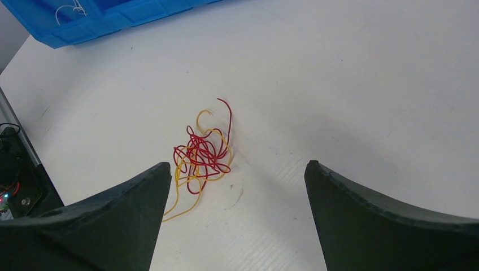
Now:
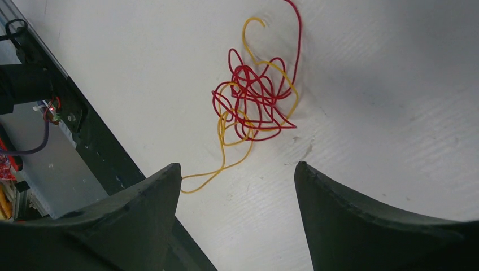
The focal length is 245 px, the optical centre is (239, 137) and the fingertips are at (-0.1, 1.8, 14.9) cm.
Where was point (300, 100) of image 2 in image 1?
[233, 156]
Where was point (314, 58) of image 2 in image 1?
[239, 131]
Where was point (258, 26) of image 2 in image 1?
[207, 115]
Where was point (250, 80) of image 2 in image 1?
[200, 142]
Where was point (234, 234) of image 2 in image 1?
out of view
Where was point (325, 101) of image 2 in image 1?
[249, 157]
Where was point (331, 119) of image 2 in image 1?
[254, 170]
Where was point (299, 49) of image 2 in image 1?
[230, 125]
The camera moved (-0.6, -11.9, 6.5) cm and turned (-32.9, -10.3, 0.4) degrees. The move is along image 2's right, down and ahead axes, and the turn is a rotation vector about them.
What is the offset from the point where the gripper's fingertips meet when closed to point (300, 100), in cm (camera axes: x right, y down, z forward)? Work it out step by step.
Same point in image 1: (233, 156)
Lens distortion: small
Without the rotation = (233, 156) rotated by (32.9, 10.3, -0.4) degrees = (281, 3)
Shift in y = 3 − 100 = -97 px
Pixels from centre = 3 − 137 = -134 px
Depth = (focal length × move down − pixels from centre × move ahead) ÷ shift = (245 × (-11.9) − (-134) × 6.5) ÷ (-97) = (-2915.5 − (-871)) ÷ (-97) = -2044.5 ÷ (-97) = 21.1 cm
Right of the camera = (x − centre x) × depth ÷ focal length = (300 − 239) × 21.1 ÷ 245 = 5.3 cm
Down from the camera = (y − centre y) × depth ÷ focal length = (100 − 137) × 21.1 ÷ 245 = -3.2 cm
Offset = (right, down, depth) − fingertips = (5.3, -3.2, 21.1) − (-0.1, 1.8, 14.9) = (5.4, -5.0, 6.2) cm
If I closed now, would that point be between the fingertips? no
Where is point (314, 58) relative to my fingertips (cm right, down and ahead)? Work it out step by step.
Same point in image 1: (239, 131)
Lens distortion: small
Without the rotation = (239, 131) rotated by (32.9, 10.3, -0.4) degrees = (289, -33)
Shift in y = -33 − 58 = -91 px
Pixels from centre = -33 − 137 = -170 px
Depth = (focal length × move down − pixels from centre × move ahead) ÷ shift = (245 × (-11.9) − (-170) × 6.5) ÷ (-91) = (-2915.5 − (-1105)) ÷ (-91) = -1810.5 ÷ (-91) = 19.9 cm
Right of the camera = (x − centre x) × depth ÷ focal length = (314 − 239) × 19.9 ÷ 245 = 6.1 cm
Down from the camera = (y − centre y) × depth ÷ focal length = (58 − 137) × 19.9 ÷ 245 = -6.4 cm
Offset = (right, down, depth) − fingertips = (6.1, -6.4, 19.9) − (-0.1, 1.8, 14.9) = (6.2, -8.2, 5.0) cm
If I closed now, would that point be between the fingertips? no
